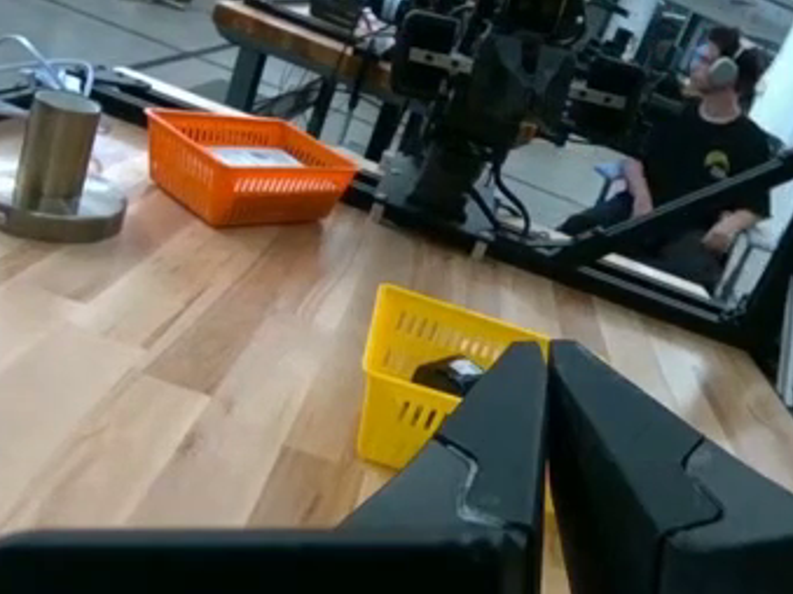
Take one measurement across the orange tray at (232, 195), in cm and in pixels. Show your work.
Actual size: about 16.5 cm
Edge pixels: (150, 164), (348, 182)
Size in the image = sqrt((348 - 150)^2 + (182 - 164)^2) = 199 px
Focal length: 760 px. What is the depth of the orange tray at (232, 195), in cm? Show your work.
Depth = focal length * actual size / size in the image = 760 * 16.5 / 199 = 63.0 cm
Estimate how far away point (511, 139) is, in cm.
72.6
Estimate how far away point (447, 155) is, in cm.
77.1
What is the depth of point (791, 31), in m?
4.25
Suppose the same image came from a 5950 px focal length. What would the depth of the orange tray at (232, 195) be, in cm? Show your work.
Depth = focal length * actual size / size in the image = 5950 * 16.5 / 199 = 493.3 cm
